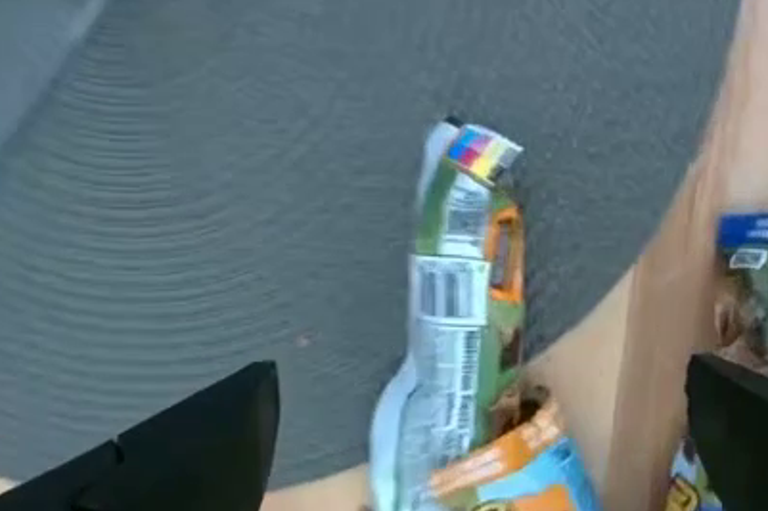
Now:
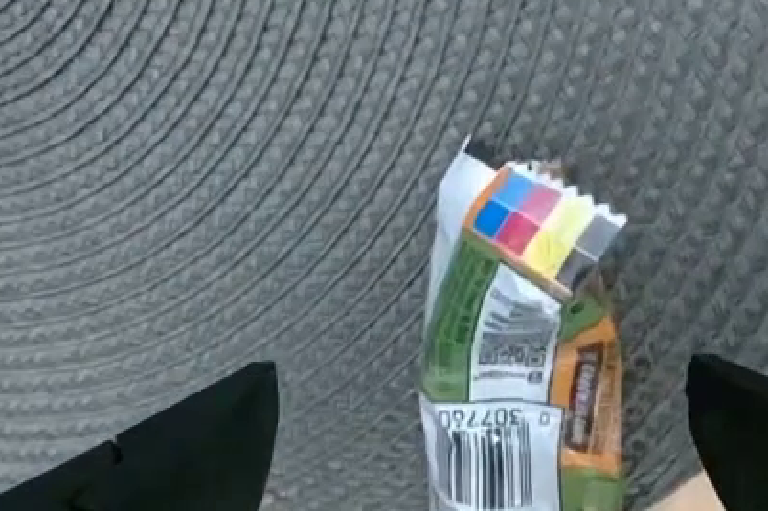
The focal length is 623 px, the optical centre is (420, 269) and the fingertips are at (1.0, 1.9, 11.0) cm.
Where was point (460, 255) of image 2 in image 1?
[438, 171]
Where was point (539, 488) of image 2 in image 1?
[475, 308]
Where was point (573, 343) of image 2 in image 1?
[496, 218]
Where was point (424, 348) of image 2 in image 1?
[413, 226]
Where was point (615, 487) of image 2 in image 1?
[519, 311]
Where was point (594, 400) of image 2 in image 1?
[508, 256]
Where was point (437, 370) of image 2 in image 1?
[422, 236]
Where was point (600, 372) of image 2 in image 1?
[512, 237]
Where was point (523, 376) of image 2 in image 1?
[469, 241]
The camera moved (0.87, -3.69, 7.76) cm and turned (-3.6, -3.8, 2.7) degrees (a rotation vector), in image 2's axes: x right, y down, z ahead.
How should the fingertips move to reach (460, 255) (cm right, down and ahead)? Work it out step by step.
Same point in image 1: (438, 171)
Lens distortion: small
With the camera's turn undone = (438, 171) rotated by (3.6, 3.8, -2.7) degrees = (474, 128)
Parallax in y = 128 - 255 = -127 px
Pixels from centre = 128 - 269 = -141 px
Depth = (focal length * move down - pixels from centre * move ahead) / parallax = (623 * (-3.69) - (-141) * 7.76) / (-127) = (-2298.87 - (-1094.16)) / (-127) = -1204.71 / (-127) = 9.5 cm
Right of the camera = (x - centre x) * depth / focal length = (460 - 420) * 9.5 / 623 = 0.6 cm
Down from the camera = (y - centre y) * depth / focal length = (255 - 269) * 9.5 / 623 = -0.2 cm
Offset = (right, down, depth) - fingertips = (0.6, -0.2, 9.5) - (1.0, 1.9, 11.0) = (-0.4, -2.1, -1.5) cm
Between the fingers? no
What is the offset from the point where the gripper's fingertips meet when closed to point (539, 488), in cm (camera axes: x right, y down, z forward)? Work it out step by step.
Same point in image 1: (475, 308)
Lens distortion: small
With the camera's turn undone = (475, 308) rotated by (3.6, 3.8, -2.7) degrees = (518, 265)
Parallax in y = 265 - 488 = -223 px
Pixels from centre = 265 - 269 = -4 px
Depth = (focal length * move down - pixels from centre * move ahead) / parallax = (623 * (-3.69) - (-4) * 7.76) / (-223) = (-2298.87 - (-31.04)) / (-223) = -2267.83 / (-223) = 10.2 cm
Right of the camera = (x - centre x) * depth / focal length = (539 - 420) * 10.2 / 623 = 1.9 cm
Down from the camera = (y - centre y) * depth / focal length = (488 - 269) * 10.2 / 623 = 3.6 cm
Offset = (right, down, depth) - fingertips = (1.9, 3.6, 10.2) - (1.0, 1.9, 11.0) = (0.9, 1.7, -0.8) cm
Between the fingers? maybe
